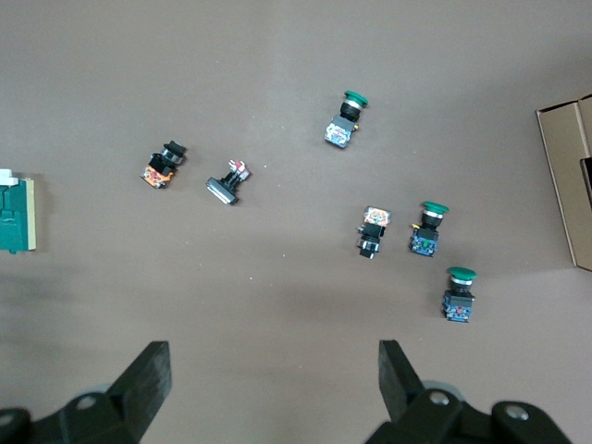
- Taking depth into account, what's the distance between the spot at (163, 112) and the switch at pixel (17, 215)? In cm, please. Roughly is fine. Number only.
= 29
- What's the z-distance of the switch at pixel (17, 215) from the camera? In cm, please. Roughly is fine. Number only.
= 58
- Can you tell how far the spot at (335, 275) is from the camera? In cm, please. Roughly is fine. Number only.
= 57
